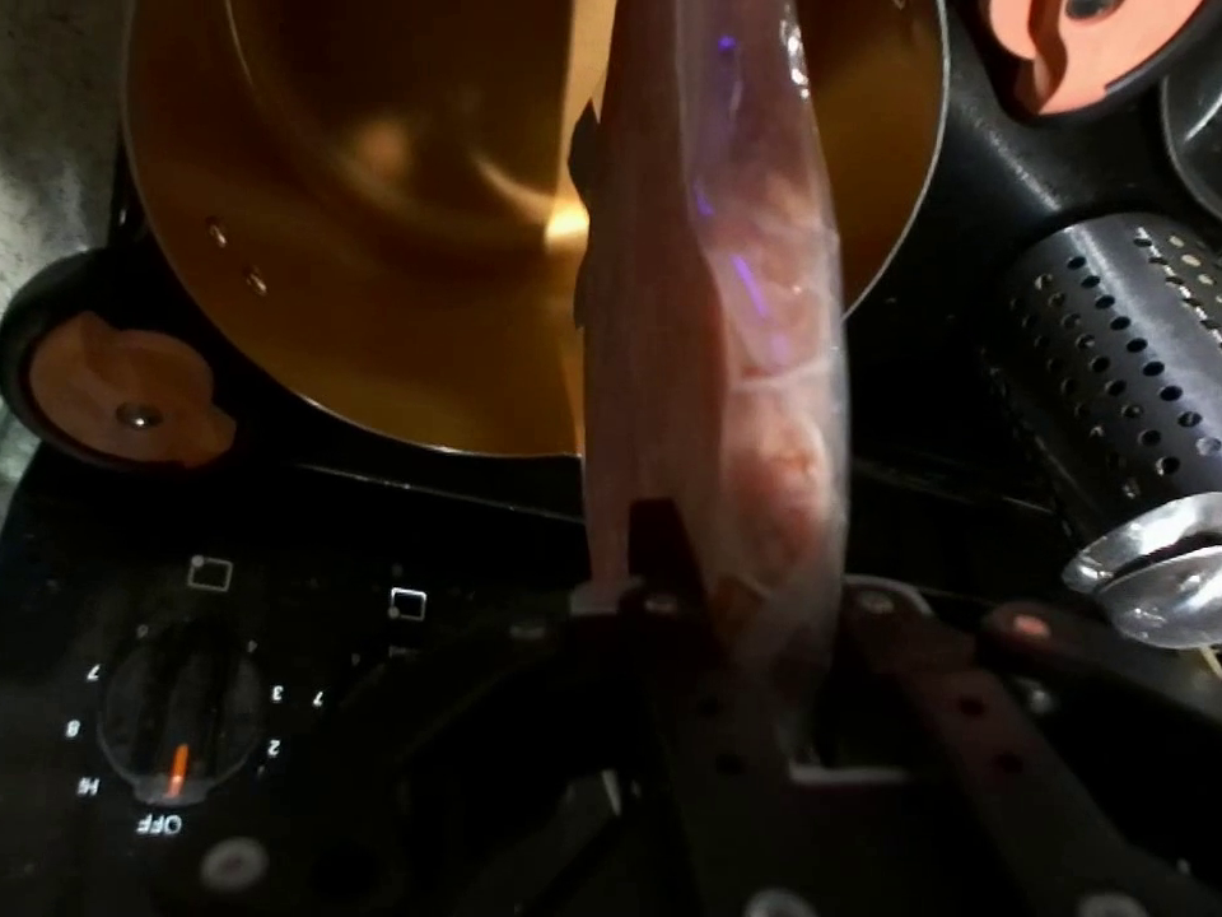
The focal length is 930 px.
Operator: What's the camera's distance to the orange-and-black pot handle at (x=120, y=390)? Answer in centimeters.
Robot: About 27.4 centimeters.
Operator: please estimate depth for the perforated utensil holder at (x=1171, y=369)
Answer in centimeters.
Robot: About 39.5 centimeters.
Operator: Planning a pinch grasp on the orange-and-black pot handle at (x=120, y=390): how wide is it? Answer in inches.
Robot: About 2.1 inches.
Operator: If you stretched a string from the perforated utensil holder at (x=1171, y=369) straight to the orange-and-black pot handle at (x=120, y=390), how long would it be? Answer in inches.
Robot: About 16.1 inches.
